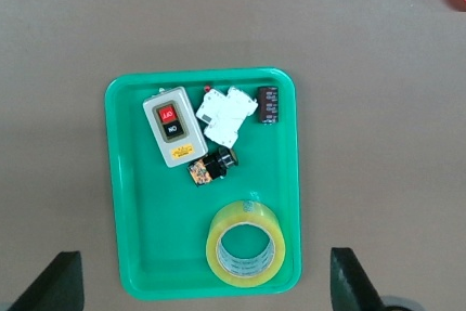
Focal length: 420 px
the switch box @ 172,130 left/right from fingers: 74 millimetres left
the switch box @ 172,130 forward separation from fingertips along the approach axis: 398 millimetres
